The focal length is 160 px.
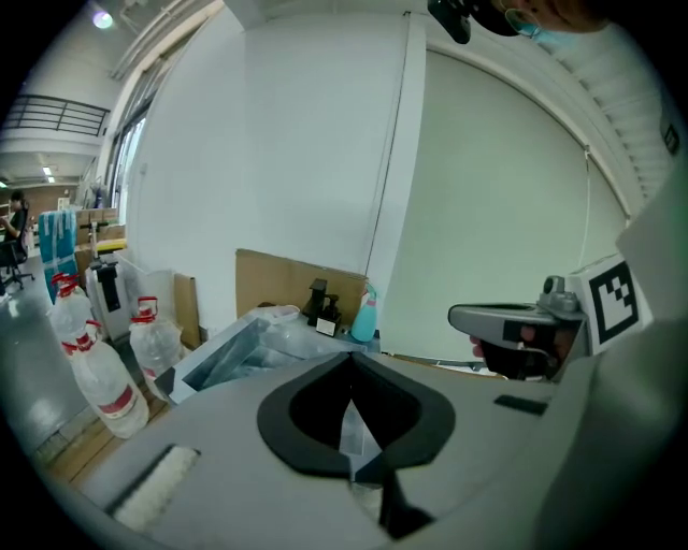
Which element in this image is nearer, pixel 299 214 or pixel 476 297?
pixel 299 214

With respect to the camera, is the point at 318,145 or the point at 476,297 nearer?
the point at 318,145

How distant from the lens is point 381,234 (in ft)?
1.929

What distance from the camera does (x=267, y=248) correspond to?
2.170ft

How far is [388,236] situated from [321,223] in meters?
0.261

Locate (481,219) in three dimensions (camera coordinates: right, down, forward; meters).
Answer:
(0.728, -0.292, 0.698)

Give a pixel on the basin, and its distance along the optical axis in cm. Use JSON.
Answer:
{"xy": [220, 356], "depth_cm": 36.6}

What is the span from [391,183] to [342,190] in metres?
0.188

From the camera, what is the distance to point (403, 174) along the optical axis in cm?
52.7

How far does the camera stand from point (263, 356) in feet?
1.737

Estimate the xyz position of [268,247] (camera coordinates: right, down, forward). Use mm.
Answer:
(-335, -114, 660)

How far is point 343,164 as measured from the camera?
21.92 inches

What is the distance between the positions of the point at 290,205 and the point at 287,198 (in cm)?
3.6

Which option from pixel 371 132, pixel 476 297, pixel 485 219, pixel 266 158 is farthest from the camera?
pixel 476 297

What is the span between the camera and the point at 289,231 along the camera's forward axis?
0.635 metres

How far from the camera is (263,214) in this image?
0.630 metres

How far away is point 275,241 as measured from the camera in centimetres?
65.0

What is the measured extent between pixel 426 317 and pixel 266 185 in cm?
105.1
